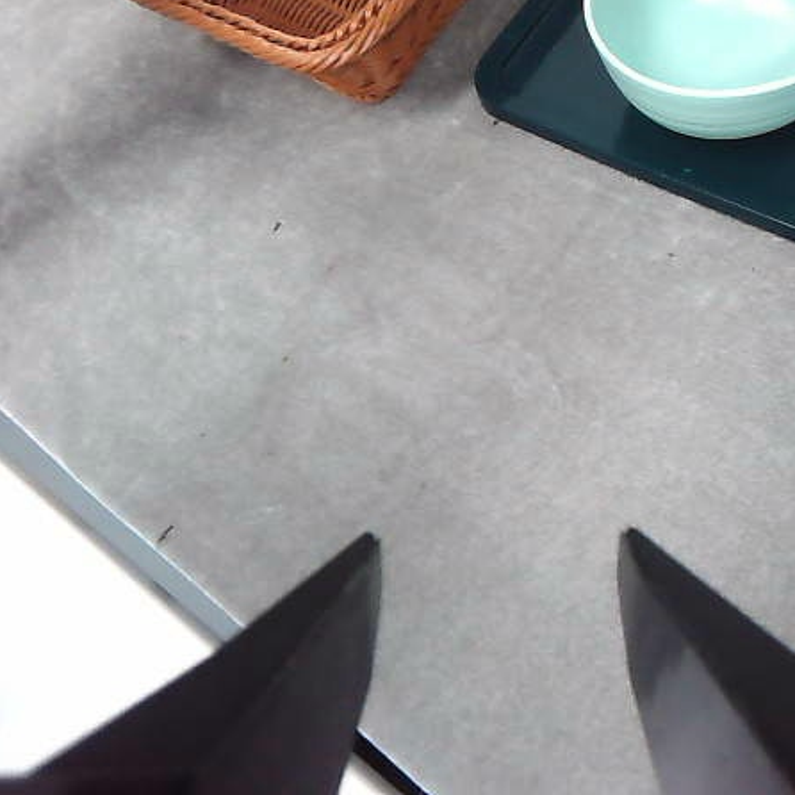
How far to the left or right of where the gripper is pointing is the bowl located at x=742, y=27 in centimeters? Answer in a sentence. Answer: The off-center distance of the bowl located at x=742, y=27 from the gripper centerline is 11.4 cm to the right.
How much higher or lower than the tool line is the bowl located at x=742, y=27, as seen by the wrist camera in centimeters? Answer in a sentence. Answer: In the wrist camera image, the vertical offset of the bowl located at x=742, y=27 from the gripper's pointing line is 8.3 cm up.
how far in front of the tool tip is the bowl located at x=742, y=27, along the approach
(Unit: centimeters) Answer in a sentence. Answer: The bowl located at x=742, y=27 lies ahead of the gripper tips, along the gripper axis, by 30.0 cm.
